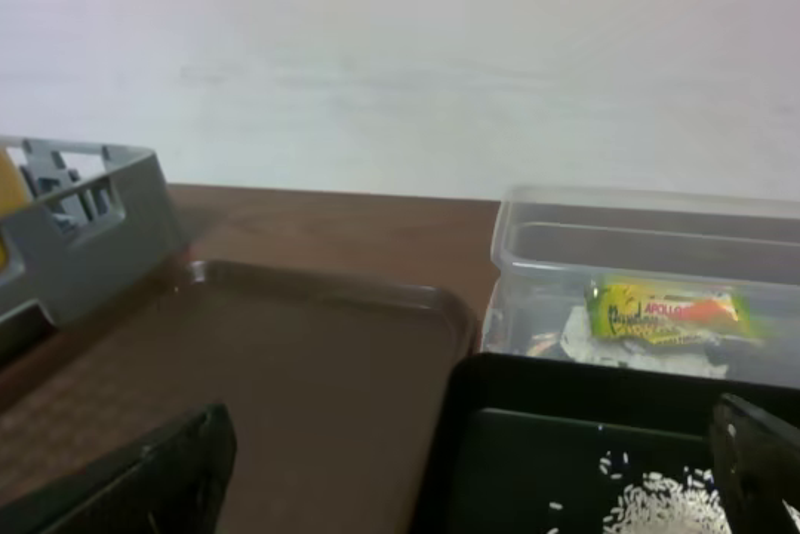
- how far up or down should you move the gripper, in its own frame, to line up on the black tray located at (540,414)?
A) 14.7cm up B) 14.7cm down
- B
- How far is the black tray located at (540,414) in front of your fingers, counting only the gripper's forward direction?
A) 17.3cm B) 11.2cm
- A
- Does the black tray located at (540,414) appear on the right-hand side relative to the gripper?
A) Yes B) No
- A
